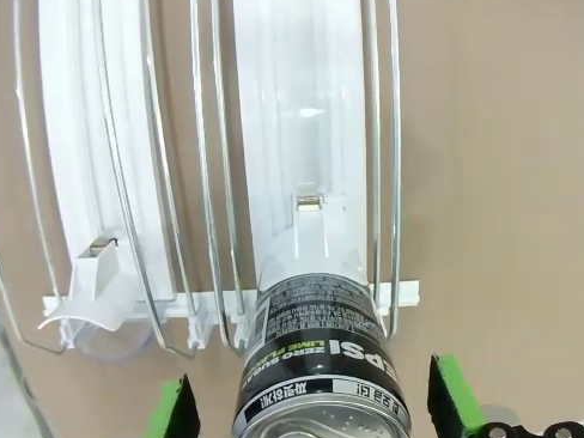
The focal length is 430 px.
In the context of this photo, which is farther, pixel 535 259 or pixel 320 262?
pixel 535 259

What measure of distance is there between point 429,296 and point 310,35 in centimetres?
17.0

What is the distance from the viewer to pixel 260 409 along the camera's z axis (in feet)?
0.372

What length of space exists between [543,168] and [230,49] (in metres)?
0.195

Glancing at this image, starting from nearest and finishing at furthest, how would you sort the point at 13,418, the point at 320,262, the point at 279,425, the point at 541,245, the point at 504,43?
the point at 279,425 < the point at 320,262 < the point at 504,43 < the point at 541,245 < the point at 13,418

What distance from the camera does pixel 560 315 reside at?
266mm

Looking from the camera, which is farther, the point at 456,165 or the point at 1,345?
the point at 1,345

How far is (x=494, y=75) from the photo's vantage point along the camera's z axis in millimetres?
219

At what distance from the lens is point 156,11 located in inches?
8.14

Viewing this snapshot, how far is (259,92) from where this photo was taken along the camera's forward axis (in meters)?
0.217

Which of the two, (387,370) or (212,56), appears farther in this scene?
(212,56)

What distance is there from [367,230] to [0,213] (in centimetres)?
24.0

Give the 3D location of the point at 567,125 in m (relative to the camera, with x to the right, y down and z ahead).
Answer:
(0.168, -0.059, 0.225)

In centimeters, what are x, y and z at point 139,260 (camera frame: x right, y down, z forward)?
(-9.0, 2.4, 24.5)

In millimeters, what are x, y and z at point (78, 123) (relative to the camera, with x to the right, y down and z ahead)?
(-121, -55, 223)

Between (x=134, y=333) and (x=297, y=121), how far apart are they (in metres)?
0.176

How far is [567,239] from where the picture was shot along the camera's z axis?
248mm

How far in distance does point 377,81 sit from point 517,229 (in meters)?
0.127

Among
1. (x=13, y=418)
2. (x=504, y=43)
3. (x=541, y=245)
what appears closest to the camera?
(x=504, y=43)

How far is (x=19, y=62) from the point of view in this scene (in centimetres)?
21.5

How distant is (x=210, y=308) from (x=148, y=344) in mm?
59

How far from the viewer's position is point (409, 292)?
0.259 meters

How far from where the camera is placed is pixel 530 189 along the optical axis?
0.239 m
